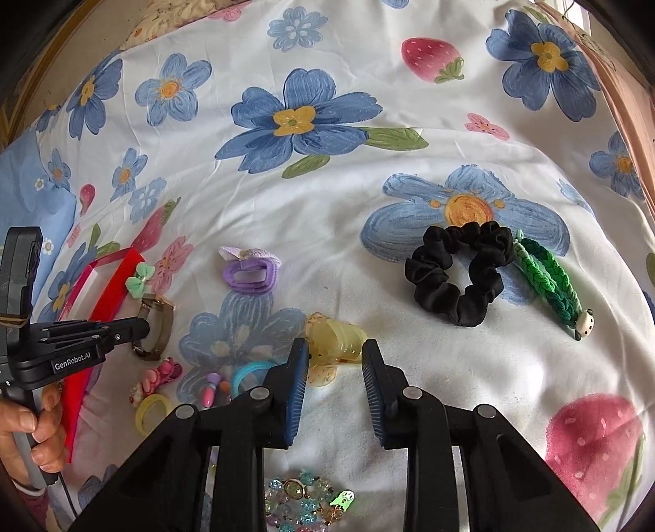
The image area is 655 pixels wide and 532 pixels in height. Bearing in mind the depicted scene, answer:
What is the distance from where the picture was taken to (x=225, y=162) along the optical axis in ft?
1.130

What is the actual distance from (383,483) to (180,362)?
15.8 centimetres

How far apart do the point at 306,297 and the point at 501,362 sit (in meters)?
0.128

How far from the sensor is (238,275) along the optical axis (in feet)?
0.604

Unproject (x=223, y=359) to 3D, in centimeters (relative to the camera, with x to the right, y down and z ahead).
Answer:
(-7.3, 5.3, 15.3)

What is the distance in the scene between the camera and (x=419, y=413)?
6.6 cm

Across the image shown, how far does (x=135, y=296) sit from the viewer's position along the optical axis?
0.216 m

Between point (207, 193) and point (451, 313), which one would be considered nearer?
point (451, 313)

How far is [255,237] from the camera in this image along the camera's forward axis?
0.214 m

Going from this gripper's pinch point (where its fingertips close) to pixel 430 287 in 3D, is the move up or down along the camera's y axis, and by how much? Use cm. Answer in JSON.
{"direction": "up", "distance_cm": 3.3}

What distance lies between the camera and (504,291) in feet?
0.441

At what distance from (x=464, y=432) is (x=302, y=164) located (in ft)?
0.996

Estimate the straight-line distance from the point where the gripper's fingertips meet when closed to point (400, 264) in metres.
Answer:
0.075

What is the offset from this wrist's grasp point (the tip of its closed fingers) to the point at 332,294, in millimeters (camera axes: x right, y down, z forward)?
(-1, -27, 32)

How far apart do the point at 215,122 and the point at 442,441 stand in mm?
545

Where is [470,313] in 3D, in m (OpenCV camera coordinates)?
(0.075, 0.018, 0.121)

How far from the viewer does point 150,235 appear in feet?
0.971

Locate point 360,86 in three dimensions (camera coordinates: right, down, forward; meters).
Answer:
(0.051, -0.345, 0.349)

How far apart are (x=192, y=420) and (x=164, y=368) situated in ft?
0.384

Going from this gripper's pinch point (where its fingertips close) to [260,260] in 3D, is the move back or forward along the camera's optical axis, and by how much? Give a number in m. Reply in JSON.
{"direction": "forward", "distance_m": 0.037}

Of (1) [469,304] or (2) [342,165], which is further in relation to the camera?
(2) [342,165]

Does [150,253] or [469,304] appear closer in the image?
[469,304]

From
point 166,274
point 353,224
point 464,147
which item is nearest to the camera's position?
point 353,224

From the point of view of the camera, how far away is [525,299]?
0.129 m

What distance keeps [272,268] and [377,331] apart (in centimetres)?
8.0

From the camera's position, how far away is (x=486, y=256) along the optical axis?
0.415ft

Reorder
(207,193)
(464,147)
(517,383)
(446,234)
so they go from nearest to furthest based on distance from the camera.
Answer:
(517,383), (446,234), (464,147), (207,193)
